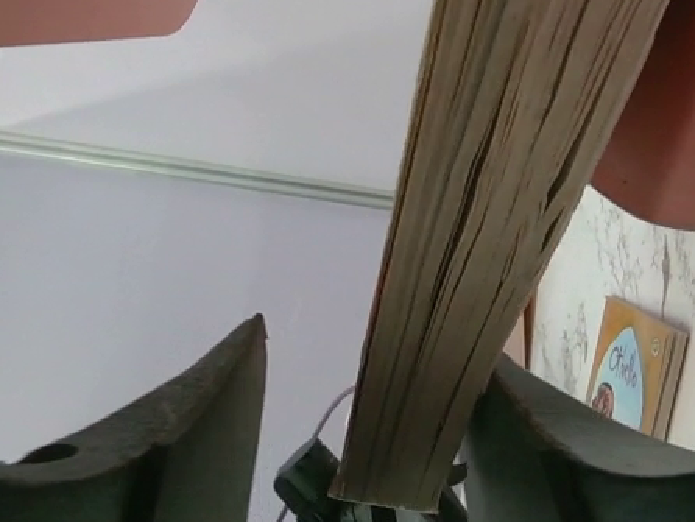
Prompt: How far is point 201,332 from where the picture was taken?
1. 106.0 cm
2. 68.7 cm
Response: 1.

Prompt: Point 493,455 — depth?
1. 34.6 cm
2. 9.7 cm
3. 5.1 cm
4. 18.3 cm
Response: 2.

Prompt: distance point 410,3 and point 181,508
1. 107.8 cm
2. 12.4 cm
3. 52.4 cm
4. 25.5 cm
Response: 3.

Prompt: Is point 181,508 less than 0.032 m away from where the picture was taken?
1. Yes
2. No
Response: 2.

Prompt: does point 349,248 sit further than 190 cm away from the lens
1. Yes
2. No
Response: 2.

